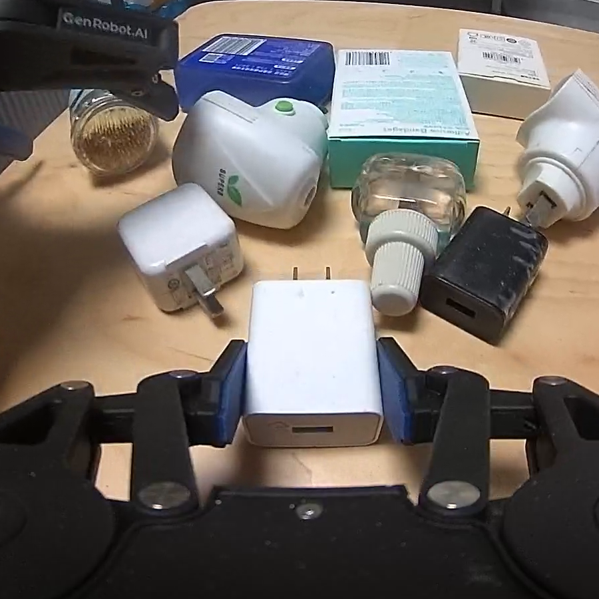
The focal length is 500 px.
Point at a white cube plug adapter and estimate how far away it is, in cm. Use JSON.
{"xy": [181, 247], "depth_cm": 18.3}
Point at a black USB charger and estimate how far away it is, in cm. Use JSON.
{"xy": [489, 275], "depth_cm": 17.4}
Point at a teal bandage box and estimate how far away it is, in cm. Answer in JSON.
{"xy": [402, 119], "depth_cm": 23.0}
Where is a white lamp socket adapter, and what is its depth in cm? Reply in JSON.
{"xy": [582, 152], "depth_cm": 19.1}
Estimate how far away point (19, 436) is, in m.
0.073
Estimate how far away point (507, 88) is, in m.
0.270
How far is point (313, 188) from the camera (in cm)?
20.8
